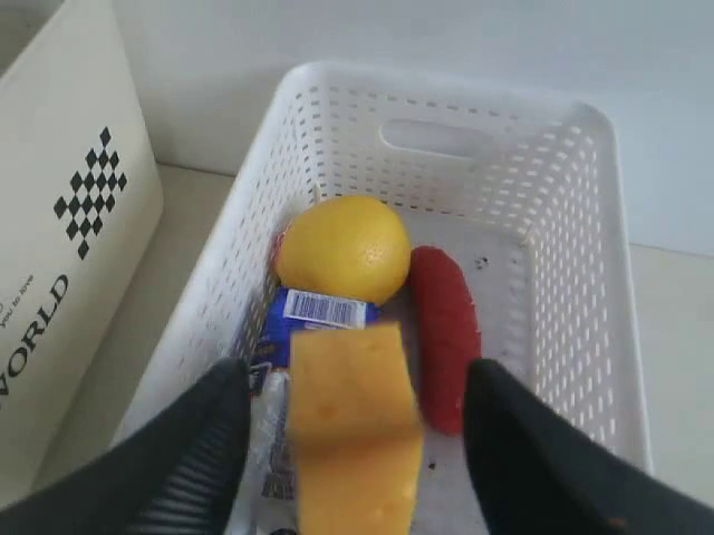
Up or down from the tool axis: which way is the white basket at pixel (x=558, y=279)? down
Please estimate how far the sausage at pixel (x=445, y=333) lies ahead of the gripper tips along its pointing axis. roughly 4.4in
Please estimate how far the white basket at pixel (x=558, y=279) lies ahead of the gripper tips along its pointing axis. roughly 5.0in
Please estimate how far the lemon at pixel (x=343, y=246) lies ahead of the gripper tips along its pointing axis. roughly 4.6in
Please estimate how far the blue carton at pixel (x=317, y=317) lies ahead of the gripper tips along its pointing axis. roughly 3.7in
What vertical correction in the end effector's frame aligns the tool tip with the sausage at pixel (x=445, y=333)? 1.9in down
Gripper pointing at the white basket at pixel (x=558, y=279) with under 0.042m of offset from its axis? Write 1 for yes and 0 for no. 0
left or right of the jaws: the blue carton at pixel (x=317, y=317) left
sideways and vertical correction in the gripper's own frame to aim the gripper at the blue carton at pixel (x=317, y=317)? 0.6in left, 1.1in down
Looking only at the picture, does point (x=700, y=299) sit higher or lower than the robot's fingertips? higher
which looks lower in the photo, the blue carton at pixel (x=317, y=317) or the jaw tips the jaw tips
